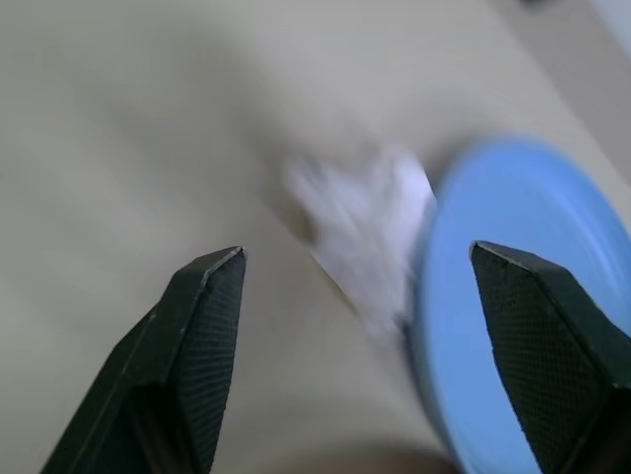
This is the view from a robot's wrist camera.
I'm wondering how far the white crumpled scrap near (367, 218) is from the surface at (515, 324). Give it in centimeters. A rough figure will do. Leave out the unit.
9
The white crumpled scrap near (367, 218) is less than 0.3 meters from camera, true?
Yes
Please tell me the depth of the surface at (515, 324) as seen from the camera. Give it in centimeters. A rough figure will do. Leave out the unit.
8
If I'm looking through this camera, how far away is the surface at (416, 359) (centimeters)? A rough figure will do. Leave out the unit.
17
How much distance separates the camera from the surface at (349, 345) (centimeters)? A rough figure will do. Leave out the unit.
16
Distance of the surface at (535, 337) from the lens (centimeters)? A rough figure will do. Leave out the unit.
7
